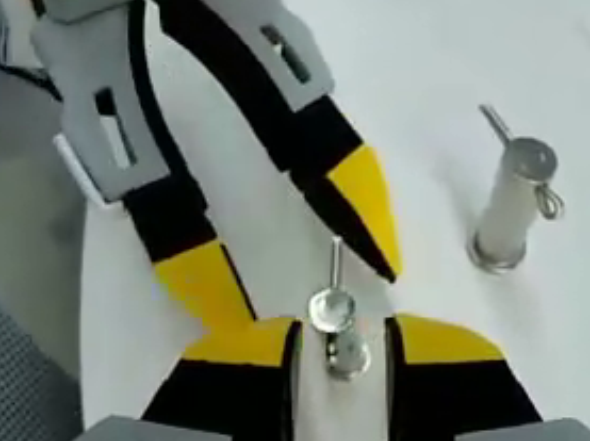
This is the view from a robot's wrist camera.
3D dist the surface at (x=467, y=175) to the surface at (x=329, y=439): 13.6 cm.
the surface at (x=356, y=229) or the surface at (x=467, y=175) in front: The surface at (x=356, y=229).
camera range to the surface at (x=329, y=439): 15.7 cm.
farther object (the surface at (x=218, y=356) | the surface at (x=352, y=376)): The surface at (x=352, y=376).
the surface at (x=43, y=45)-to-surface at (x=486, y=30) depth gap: 14.4 cm.
